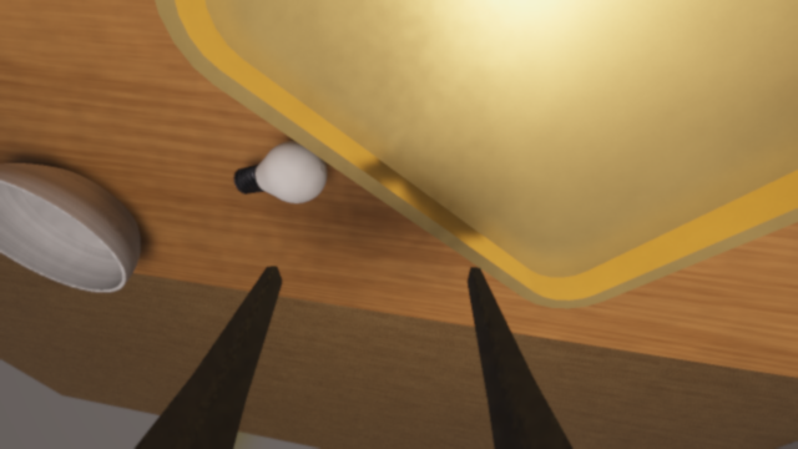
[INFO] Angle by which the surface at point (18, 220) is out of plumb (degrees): 28
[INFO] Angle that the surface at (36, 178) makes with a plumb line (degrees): 15
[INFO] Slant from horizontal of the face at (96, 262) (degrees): 61
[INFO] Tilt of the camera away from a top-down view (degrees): 42
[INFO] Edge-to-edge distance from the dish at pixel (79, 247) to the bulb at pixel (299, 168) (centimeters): 12.2
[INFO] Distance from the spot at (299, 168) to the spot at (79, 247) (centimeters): 27.3
